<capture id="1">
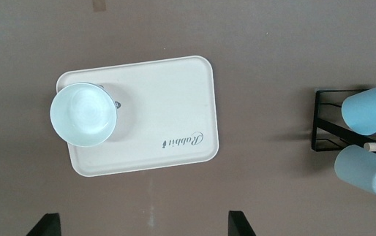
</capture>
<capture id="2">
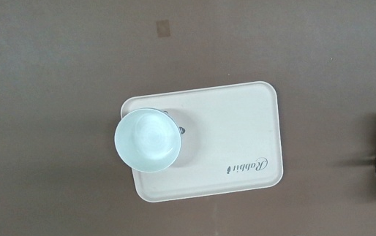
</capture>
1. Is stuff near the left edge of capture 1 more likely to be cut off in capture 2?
no
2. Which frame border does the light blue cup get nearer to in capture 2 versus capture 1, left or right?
right
